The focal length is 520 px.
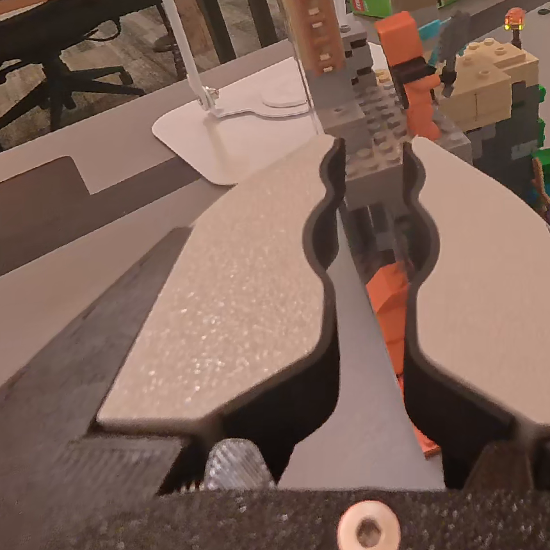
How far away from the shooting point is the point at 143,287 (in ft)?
0.291

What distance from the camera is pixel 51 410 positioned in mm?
74

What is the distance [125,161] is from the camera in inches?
17.38

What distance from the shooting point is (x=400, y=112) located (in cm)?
17.5

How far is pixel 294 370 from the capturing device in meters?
0.073
